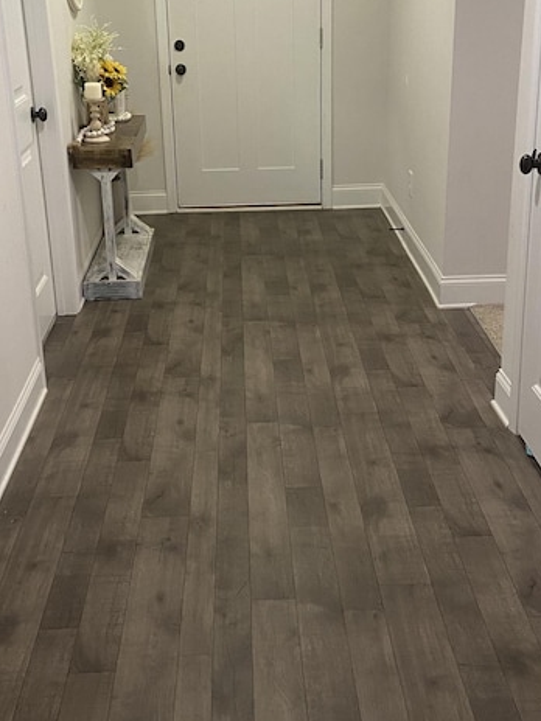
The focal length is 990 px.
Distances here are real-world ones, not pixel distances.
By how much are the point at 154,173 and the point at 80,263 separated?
1562 mm

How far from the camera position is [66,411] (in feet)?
12.0

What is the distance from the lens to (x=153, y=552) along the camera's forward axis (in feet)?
9.14

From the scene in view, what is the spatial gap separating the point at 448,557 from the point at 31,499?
1271 millimetres

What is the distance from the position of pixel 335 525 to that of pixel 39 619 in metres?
0.87

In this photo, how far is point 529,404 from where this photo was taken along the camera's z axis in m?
3.23

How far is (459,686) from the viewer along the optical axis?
2.28m

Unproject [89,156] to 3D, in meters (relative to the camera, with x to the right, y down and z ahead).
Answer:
(-0.83, -0.94, 4.46)

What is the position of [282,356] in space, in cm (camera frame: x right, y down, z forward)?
(5, -2, 405)

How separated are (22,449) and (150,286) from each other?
1721 mm

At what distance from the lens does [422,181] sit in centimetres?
504

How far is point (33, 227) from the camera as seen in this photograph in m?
4.17

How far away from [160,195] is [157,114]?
1.67 feet

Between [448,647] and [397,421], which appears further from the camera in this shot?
[397,421]

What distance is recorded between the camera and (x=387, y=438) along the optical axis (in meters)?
3.37

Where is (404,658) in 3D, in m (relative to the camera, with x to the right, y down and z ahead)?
(0.31, 0.70, 2.37)

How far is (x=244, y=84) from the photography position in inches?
233

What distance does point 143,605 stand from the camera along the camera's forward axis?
101 inches

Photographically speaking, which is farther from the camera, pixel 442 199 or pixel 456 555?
pixel 442 199

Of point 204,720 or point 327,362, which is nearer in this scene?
point 204,720

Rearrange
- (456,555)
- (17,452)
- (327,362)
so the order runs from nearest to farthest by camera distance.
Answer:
(456,555)
(17,452)
(327,362)

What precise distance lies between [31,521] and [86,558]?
0.93 ft

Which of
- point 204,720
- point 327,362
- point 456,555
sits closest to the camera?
point 204,720
